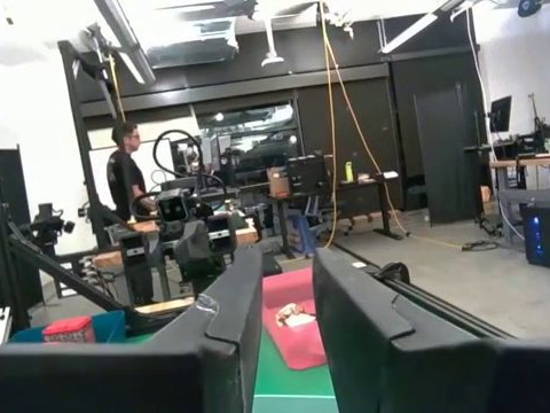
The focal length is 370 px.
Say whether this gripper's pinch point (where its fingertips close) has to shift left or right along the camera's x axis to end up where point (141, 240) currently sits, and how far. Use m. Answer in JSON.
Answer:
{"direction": "left", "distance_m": 0.220}

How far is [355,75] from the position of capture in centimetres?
500.1

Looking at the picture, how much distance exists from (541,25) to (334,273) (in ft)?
18.243

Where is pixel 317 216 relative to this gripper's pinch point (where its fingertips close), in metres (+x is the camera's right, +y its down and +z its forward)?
(0.538, 0.105, 4.691)

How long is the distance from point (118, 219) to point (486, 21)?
4.799m

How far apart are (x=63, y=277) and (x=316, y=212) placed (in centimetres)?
421.8

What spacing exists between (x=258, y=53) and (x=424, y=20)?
1998 millimetres

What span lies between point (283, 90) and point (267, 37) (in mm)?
684

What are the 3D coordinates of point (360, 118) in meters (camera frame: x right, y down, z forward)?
(1.140, -1.176, 5.049)

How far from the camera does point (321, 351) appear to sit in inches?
20.40

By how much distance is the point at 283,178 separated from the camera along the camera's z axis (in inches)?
174.91

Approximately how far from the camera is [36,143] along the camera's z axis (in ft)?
11.629

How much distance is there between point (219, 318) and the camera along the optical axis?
66 mm

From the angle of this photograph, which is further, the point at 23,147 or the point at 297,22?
the point at 297,22

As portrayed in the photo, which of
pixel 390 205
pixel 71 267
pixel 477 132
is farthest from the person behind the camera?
pixel 390 205

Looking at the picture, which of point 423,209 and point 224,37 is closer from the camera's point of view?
point 224,37

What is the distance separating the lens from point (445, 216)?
4.918 meters

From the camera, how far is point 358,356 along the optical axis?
7.6 centimetres

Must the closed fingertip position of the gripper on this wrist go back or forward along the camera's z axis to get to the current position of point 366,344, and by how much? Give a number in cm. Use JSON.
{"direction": "back", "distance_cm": 3.8}

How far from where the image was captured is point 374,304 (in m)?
0.073

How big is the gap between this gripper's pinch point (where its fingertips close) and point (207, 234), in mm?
487

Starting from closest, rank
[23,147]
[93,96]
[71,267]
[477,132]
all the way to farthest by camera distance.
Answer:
[71,267] → [23,147] → [93,96] → [477,132]

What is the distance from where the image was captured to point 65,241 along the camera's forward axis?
1978 millimetres

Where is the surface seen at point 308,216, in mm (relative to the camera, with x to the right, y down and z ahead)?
(426, 123, 4793)

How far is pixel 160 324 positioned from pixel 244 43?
4.682m

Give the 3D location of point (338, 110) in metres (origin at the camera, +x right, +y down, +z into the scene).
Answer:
(0.841, -1.273, 4.997)

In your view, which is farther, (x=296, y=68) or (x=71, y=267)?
(x=296, y=68)
